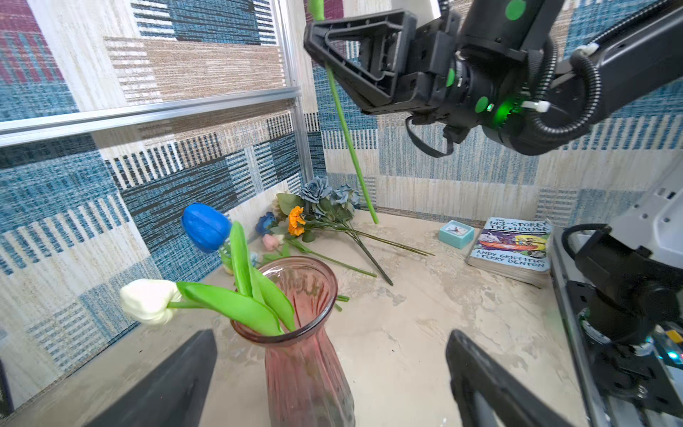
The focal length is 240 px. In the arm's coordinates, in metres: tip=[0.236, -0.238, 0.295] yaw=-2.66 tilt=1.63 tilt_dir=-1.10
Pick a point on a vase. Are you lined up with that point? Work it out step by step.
Vase: at (309, 392)
Going straight down, the gripper lands: below the picture
Error right in the picture ≈ -0.041 m
Error up in the picture ≈ 0.080 m
Picture right, in the arm's axes = (cos(yaw), sin(yaw)) = (cos(-2.66), sin(-2.66)) = (-0.886, -0.463)
Picture up, in the arm's axes = (-sin(yaw), cos(yaw)) = (0.463, -0.886)
Move = error right · picture right + error up · picture up = -0.041 · (-0.886, -0.463) + 0.080 · (0.463, -0.886) = (0.073, -0.052) m
Goal = tip + move = (0.236, -0.238) + (0.073, -0.052) = (0.309, -0.290) m
Distance to move = √(0.073² + (-0.052)²) = 0.090 m
Lined up (within 0.02 m)? 0.090 ≥ 0.02, so no
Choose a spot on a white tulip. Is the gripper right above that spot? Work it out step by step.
White tulip: at (146, 295)
Going straight down, the gripper lands: below the picture
Error right in the picture ≈ -0.149 m
Error up in the picture ≈ 0.082 m
Picture right, in the arm's axes = (cos(yaw), sin(yaw)) = (cos(-2.66), sin(-2.66)) = (-0.886, -0.463)
Picture up, in the arm's axes = (-sin(yaw), cos(yaw)) = (0.463, -0.886)
Move = error right · picture right + error up · picture up = -0.149 · (-0.886, -0.463) + 0.082 · (0.463, -0.886) = (0.170, -0.004) m
Goal = tip + move = (0.236, -0.238) + (0.170, -0.004) = (0.406, -0.242) m
Distance to move = √(0.170² + (-0.004)²) = 0.170 m
Lined up (within 0.02 m)? 0.170 ≥ 0.02, so no
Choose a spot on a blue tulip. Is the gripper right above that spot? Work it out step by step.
Blue tulip: at (207, 226)
Going straight down, the gripper lands: below the picture
Error right in the picture ≈ -0.104 m
Error up in the picture ≈ 0.120 m
Picture right, in the arm's axes = (cos(yaw), sin(yaw)) = (cos(-2.66), sin(-2.66)) = (-0.886, -0.463)
Picture up, in the arm's axes = (-sin(yaw), cos(yaw)) = (0.463, -0.886)
Move = error right · picture right + error up · picture up = -0.104 · (-0.886, -0.463) + 0.120 · (0.463, -0.886) = (0.148, -0.058) m
Goal = tip + move = (0.236, -0.238) + (0.148, -0.058) = (0.384, -0.296) m
Distance to move = √(0.148² + (-0.058)²) = 0.159 m
Lined up (within 0.02 m)? 0.159 ≥ 0.02, so no
